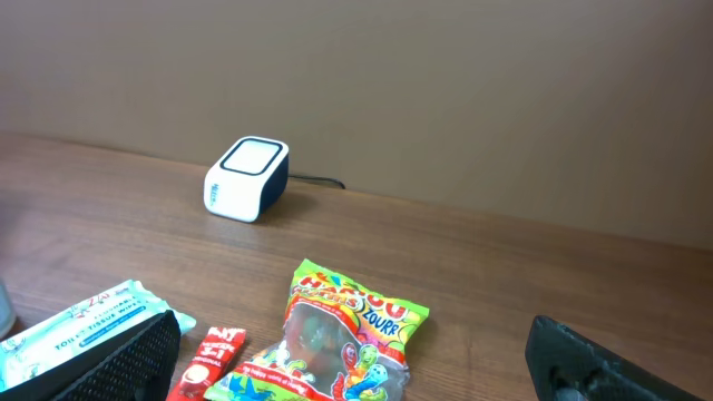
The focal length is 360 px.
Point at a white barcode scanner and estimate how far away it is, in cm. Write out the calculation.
Position in the image: (246, 177)
Edges: (211, 168), (284, 187)
Span in pixels = sqrt((284 - 211)^2 + (187 - 168)^2) = 75 px
Actual span ≈ 10.9 cm
Depth = focal length * actual span / span in pixels = 360 * 10.9 / 75 = 52.3 cm
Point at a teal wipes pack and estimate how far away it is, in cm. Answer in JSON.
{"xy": [67, 328], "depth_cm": 26.1}
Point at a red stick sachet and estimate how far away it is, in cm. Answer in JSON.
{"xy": [206, 362], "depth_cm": 28.2}
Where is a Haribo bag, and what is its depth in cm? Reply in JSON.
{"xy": [339, 333], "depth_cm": 29.5}
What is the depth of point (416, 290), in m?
0.411
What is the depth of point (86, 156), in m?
0.671
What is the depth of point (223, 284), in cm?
38.5
